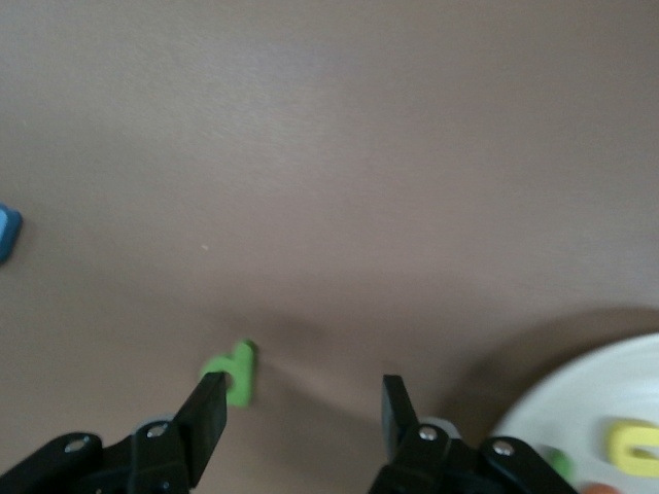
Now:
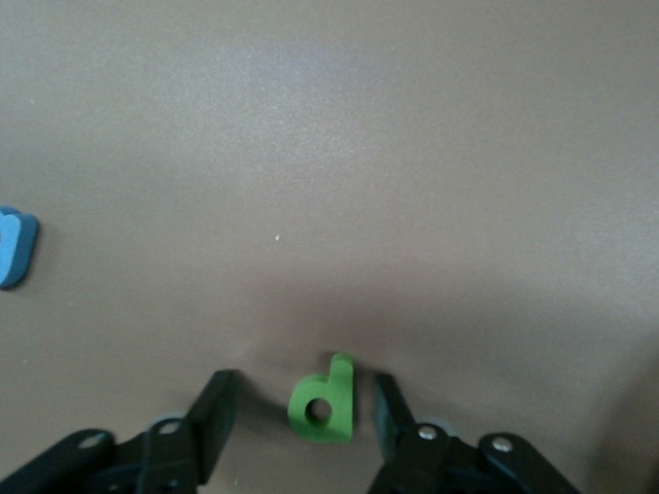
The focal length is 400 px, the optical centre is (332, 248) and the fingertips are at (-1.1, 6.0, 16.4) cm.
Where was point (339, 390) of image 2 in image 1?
[240, 365]
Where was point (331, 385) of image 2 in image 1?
[235, 361]
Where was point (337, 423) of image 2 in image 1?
[236, 390]
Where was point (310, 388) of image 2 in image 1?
[219, 363]
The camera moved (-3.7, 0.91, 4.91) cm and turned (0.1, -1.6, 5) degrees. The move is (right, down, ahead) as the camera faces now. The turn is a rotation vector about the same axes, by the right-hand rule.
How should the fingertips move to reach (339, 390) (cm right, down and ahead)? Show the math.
In image 1: (240, 365)
Lens distortion: small
Without the rotation = (240, 365) rotated by (-0.1, 1.6, -5) degrees = (262, 372)
Parallax in x = 262 - 339 = -77 px
Pixels from centre = 262 - 332 = -70 px
Depth = (focal length * move right - pixels from centre * move ahead) / parallax = (400 * (-3.7) - (-70) * 4.91) / (-77) = (-1480 - (-343.7)) / (-77) = -1136.3 / (-77) = 14.8 cm
Right of the camera = (x - centre x) * depth / focal length = (339 - 332) * 14.8 / 400 = 0.3 cm
Down from the camera = (y - centre y) * depth / focal length = (390 - 248) * 14.8 / 400 = 5.3 cm
From the fingertips = (right, down, depth) - fingertips = (0.3, 5.3, 14.8) - (-1.1, 6.0, 16.4) = (1.4, -0.7, -1.6) cm
Is that point where the fingertips would close? yes
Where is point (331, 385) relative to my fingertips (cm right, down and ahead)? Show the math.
In image 1: (235, 361)
Lens distortion: small
Without the rotation = (235, 361) rotated by (-0.1, 1.6, -5) degrees = (257, 369)
Parallax in x = 257 - 331 = -74 px
Pixels from centre = 257 - 332 = -75 px
Depth = (focal length * move right - pixels from centre * move ahead) / parallax = (400 * (-3.7) - (-75) * 4.91) / (-74) = (-1480 - (-368.25)) / (-74) = -1111.75 / (-74) = 15.0 cm
Right of the camera = (x - centre x) * depth / focal length = (331 - 332) * 15.0 / 400 = 0.0 cm
Down from the camera = (y - centre y) * depth / focal length = (385 - 248) * 15.0 / 400 = 5.1 cm
From the fingertips = (right, down, depth) - fingertips = (0.0, 5.1, 15.0) - (-1.1, 6.0, 16.4) = (1.1, -0.9, -1.4) cm
Is that point where the fingertips would close? yes
